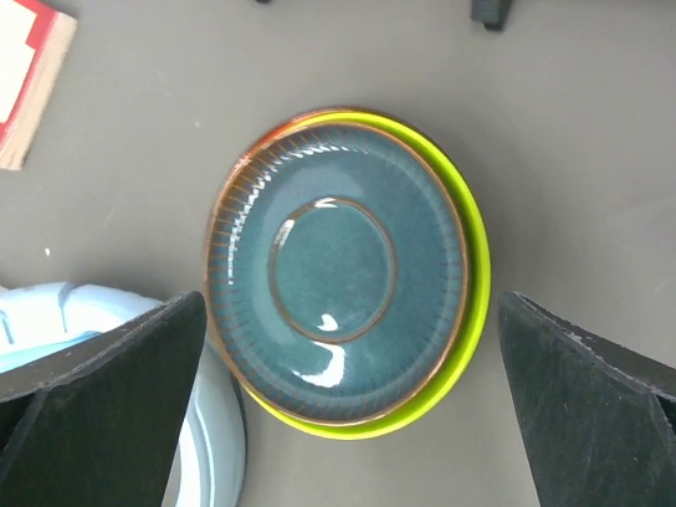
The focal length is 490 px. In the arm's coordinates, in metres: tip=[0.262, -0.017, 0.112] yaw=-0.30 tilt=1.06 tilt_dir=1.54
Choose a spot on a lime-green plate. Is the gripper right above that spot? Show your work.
Lime-green plate: at (460, 354)
Spot straight below the gripper: (424, 300)
Offset right in the image ~ 0.014 m
Offset up in the image ~ -0.024 m
Image right, in the arm's axes = (cos(yaw), sin(yaw)) = (cos(-0.30), sin(-0.30)) = (0.955, -0.296)
Image up, in the arm's axes = (-sin(yaw), cos(yaw)) = (0.296, 0.955)
Move = offset right * image right + offset up * image up = 0.014 * (0.955, -0.296) + (-0.024) * (0.296, 0.955) = (0.006, -0.027) m
Target = tip + move = (0.262, -0.017) + (0.006, -0.027) = (0.268, -0.044) m
Length of the move = sqrt(0.006**2 + (-0.027)**2) = 0.028 m
Lined up (within 0.02 m)? 0.028 >= 0.02, so no
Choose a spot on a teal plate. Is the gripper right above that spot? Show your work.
Teal plate: at (339, 256)
Spot straight below the gripper: (424, 300)
Offset right in the image ~ -0.043 m
Offset up in the image ~ 0.020 m
Image right, in the arm's axes = (cos(yaw), sin(yaw)) = (cos(-0.30), sin(-0.30)) = (0.955, -0.296)
Image up, in the arm's axes = (-sin(yaw), cos(yaw)) = (0.296, 0.955)
Move = offset right * image right + offset up * image up = -0.043 * (0.955, -0.296) + 0.020 * (0.296, 0.955) = (-0.035, 0.032) m
Target = tip + move = (0.262, -0.017) + (-0.035, 0.032) = (0.227, 0.015) m
Length of the move = sqrt((-0.035)**2 + 0.032**2) = 0.047 m
Lined up (within 0.02 m)? 0.047 >= 0.02, so no
